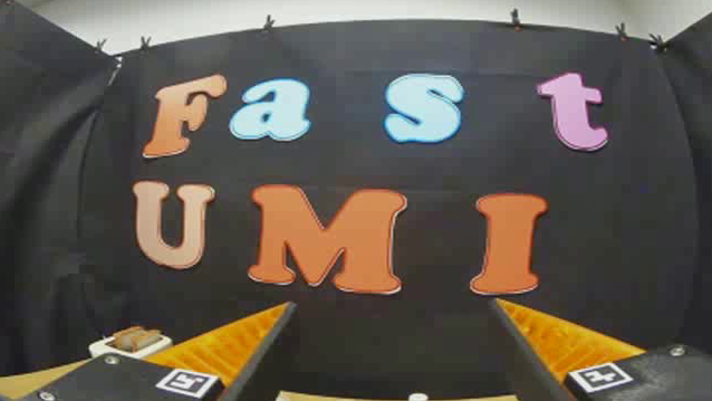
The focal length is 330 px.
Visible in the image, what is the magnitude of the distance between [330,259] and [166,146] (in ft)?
2.016

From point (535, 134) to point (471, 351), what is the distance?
57.3cm

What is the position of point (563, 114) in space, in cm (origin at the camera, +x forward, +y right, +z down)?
(72.7, 56.6, -23.1)

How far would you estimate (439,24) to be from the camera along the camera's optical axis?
0.805 meters

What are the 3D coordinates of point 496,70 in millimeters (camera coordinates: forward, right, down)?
(766, 379, -351)

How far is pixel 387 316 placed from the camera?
72.8cm

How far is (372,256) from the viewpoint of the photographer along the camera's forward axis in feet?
2.447

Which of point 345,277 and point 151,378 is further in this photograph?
point 345,277

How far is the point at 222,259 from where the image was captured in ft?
2.613

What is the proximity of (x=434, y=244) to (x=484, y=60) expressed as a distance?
1.687 feet

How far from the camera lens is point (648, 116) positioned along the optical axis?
2.253 ft

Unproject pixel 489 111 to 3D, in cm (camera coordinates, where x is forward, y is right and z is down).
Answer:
(75.4, 34.1, -22.7)

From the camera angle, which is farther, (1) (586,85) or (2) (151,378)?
(1) (586,85)

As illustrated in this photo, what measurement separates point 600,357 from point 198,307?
3.022 ft

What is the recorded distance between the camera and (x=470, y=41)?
786 mm

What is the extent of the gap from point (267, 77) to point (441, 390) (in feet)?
3.160

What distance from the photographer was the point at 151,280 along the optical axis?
32.32 inches

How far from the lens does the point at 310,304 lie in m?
0.756

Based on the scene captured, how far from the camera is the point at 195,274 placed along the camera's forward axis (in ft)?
2.641

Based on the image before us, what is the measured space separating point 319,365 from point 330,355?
43 millimetres

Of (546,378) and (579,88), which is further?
(579,88)
